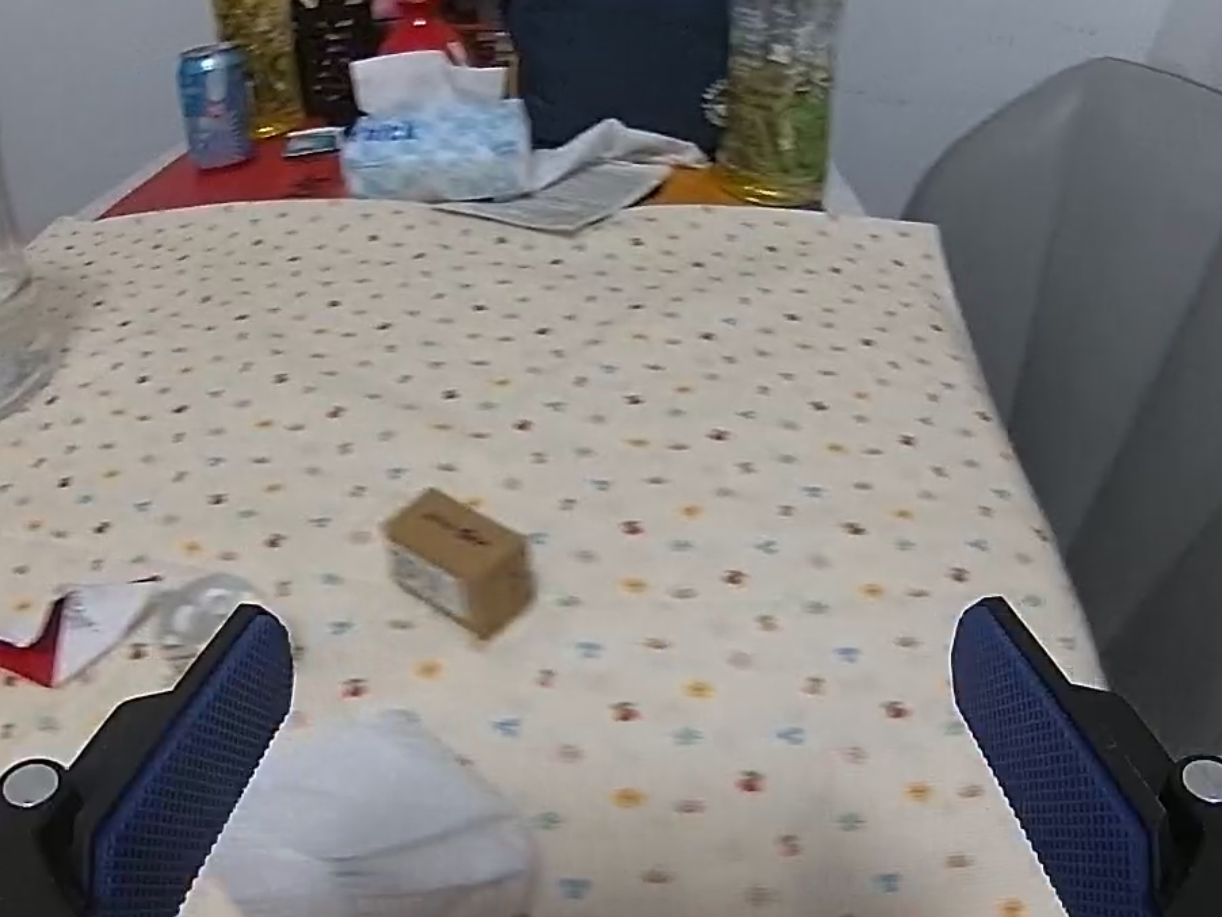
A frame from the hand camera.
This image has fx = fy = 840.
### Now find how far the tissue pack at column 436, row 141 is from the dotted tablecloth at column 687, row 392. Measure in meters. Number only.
0.301

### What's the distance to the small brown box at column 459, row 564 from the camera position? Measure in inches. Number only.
10.4

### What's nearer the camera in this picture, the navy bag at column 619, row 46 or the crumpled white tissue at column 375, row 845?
crumpled white tissue

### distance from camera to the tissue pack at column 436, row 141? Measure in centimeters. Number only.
58.4

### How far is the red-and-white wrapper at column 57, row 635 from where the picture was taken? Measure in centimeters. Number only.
24.9

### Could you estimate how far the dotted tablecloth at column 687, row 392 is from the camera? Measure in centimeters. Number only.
40.7

